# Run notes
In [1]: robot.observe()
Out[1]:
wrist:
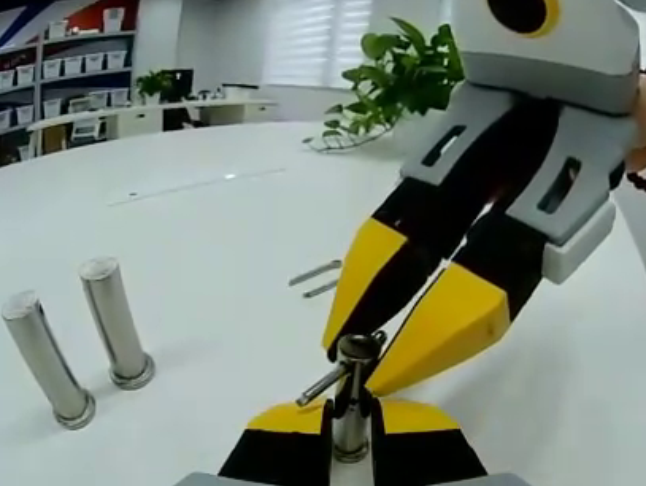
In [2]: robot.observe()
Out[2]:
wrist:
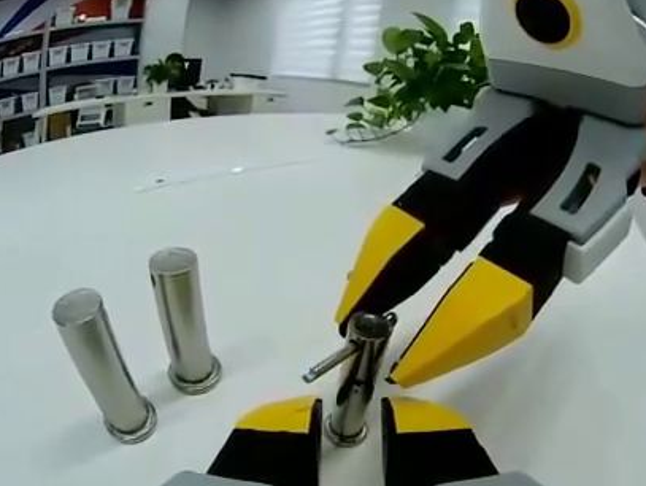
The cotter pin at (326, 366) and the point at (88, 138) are 86.7 centimetres apart.
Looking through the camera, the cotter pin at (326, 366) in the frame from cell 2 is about 9.6 centimetres away.
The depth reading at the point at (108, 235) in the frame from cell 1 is 28.6 centimetres.
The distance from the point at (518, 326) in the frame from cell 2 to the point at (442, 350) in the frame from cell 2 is 2.7 centimetres.
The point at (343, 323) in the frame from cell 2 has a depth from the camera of 11.4 centimetres.
